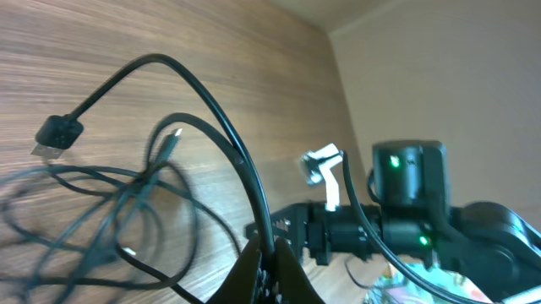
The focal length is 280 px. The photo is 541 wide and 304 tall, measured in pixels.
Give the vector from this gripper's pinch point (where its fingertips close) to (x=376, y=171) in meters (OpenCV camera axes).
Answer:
(0.113, -0.014, 0.196)

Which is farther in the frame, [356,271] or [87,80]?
[356,271]

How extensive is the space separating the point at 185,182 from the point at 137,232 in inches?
3.59

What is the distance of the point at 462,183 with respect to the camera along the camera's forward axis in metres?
0.730

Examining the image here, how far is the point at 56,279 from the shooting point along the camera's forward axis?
0.260 m

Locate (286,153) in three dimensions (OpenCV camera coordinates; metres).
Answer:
(0.033, 0.001, 0.587)

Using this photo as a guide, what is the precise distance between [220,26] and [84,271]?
0.443 metres

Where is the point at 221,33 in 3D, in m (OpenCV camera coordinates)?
(-0.095, -0.225, 0.515)

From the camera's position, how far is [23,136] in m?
0.265

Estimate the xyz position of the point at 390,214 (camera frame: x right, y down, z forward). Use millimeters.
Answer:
(125, 65, 288)

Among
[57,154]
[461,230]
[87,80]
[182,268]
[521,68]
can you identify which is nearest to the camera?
[461,230]

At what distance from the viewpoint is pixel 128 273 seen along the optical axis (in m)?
0.309

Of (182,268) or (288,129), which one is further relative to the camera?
(288,129)

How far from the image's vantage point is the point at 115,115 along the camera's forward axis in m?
0.336

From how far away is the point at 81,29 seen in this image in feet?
1.074

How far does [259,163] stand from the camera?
0.517 m

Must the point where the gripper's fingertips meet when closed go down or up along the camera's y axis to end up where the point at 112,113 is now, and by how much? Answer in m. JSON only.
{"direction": "up", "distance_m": 0.082}

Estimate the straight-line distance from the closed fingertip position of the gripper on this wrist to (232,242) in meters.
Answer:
0.353

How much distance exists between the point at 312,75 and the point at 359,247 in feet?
1.841

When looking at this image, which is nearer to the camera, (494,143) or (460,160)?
(494,143)

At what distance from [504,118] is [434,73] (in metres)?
0.201

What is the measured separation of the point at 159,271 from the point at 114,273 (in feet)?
0.170

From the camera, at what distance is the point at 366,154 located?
876mm

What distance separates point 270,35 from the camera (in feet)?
2.110

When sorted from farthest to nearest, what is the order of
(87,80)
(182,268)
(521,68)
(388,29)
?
(388,29) > (521,68) > (182,268) > (87,80)

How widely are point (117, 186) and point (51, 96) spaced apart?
0.117m

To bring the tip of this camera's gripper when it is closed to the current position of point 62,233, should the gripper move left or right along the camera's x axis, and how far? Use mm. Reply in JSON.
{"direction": "left", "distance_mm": 208}
